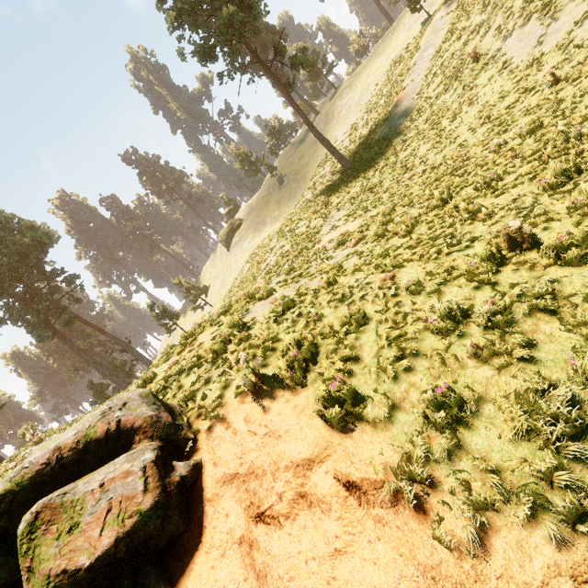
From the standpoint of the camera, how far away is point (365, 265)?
823 centimetres

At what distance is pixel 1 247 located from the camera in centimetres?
3189

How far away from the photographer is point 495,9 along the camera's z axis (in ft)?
53.2

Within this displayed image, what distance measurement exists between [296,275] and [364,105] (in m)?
30.3

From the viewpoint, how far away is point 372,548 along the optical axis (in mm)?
3146

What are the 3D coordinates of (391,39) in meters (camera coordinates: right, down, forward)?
(11.99, -31.13, 36.03)

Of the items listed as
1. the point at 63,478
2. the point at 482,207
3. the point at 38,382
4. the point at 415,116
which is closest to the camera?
the point at 63,478

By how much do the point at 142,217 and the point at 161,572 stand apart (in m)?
82.7

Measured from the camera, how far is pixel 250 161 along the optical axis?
200 feet

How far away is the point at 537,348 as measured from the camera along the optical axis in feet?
13.3

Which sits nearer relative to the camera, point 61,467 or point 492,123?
point 61,467

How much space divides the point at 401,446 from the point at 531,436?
1424 millimetres

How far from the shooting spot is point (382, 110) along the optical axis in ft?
83.0

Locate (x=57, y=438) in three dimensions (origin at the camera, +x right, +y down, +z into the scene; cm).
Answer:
(-349, 213, 434)

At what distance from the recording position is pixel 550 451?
311 centimetres

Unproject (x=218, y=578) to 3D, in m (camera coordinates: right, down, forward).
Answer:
(-0.86, 3.23, 3.34)

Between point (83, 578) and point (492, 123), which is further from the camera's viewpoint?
point (492, 123)

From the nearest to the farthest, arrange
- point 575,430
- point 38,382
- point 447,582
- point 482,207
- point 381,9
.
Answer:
1. point 447,582
2. point 575,430
3. point 482,207
4. point 381,9
5. point 38,382

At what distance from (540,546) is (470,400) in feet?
4.76

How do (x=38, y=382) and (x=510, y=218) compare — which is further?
(x=38, y=382)

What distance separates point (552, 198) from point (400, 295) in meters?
3.85

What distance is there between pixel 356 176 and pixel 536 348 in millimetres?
19397

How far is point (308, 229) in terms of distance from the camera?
19078 mm
